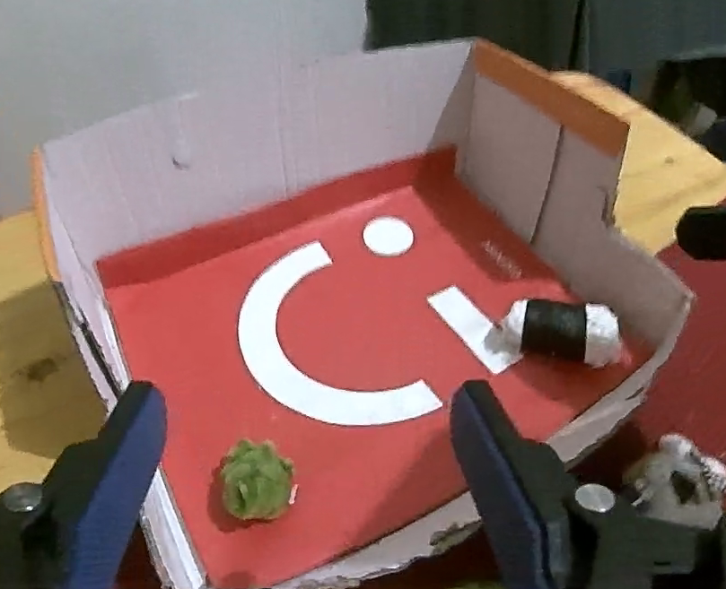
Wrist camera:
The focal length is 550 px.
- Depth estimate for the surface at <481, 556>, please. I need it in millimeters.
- Somewhere near 222 millimeters.
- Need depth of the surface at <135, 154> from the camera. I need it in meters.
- The camera is 0.268 meters from the surface at <135, 154>.
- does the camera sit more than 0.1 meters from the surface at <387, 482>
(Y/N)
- Y
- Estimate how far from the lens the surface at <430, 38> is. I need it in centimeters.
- Roughly 119.7 centimeters from the viewpoint.
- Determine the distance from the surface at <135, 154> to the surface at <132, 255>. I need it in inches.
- Roughly 2.5 inches in a straight line.
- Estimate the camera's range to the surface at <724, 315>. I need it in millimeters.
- 325 millimeters.
